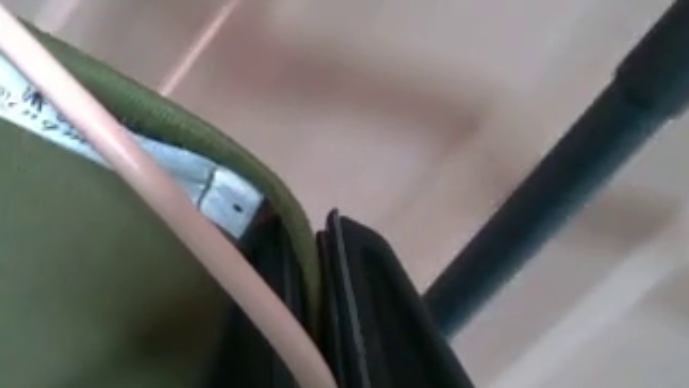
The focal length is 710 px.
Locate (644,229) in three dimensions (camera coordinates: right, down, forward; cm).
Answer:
(19.7, 2.6, 49.8)

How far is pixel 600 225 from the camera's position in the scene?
48.9 cm

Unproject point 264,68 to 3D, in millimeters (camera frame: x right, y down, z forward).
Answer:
(-44, -67, 390)

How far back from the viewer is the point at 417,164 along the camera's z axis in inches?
17.13

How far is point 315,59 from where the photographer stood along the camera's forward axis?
15.18 inches

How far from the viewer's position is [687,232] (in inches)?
19.77

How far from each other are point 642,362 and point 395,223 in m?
0.277

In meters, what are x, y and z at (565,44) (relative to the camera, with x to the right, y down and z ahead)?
(0.111, -0.075, 0.390)

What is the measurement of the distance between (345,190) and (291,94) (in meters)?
0.074

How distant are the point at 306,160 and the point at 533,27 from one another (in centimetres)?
14.0

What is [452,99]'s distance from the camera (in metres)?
0.406

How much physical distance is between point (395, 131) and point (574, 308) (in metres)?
0.225

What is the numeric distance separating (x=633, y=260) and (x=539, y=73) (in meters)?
0.188

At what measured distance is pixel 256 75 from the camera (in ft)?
1.286

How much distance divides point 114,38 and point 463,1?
0.180m

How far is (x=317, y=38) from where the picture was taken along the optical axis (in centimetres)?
37.8

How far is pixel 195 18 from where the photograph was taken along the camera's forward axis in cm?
37.3

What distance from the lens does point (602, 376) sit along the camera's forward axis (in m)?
0.607
